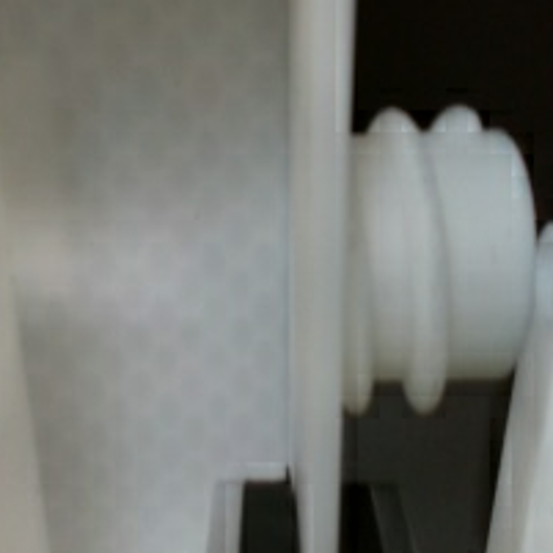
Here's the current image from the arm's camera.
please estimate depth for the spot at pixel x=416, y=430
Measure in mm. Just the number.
105
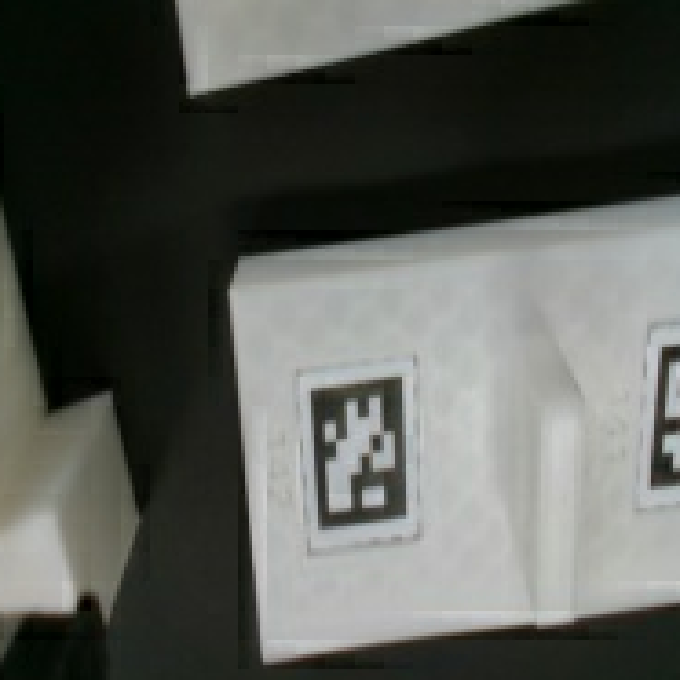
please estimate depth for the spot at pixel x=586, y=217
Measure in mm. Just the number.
122
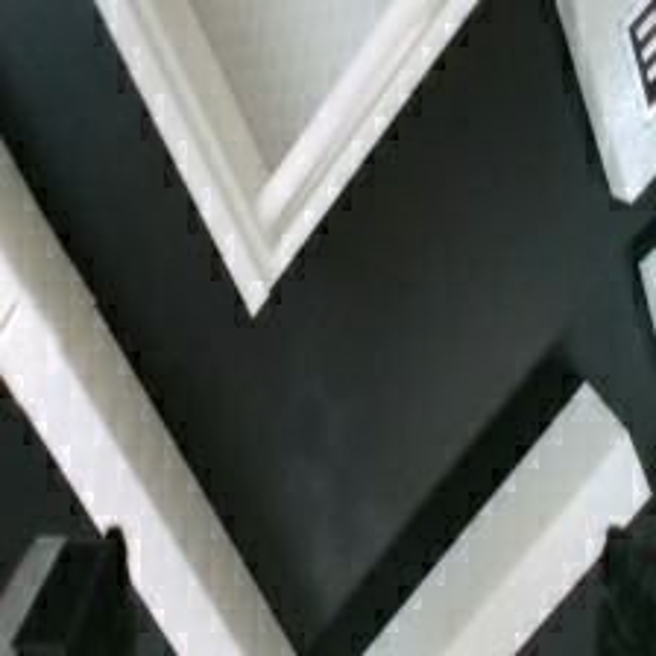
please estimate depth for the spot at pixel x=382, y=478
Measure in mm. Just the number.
214
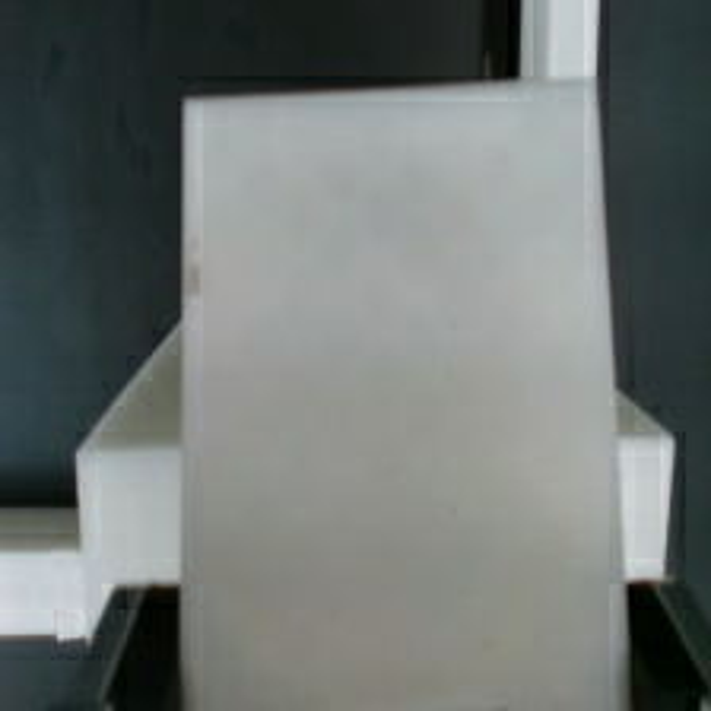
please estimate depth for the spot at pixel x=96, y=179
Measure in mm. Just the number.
219
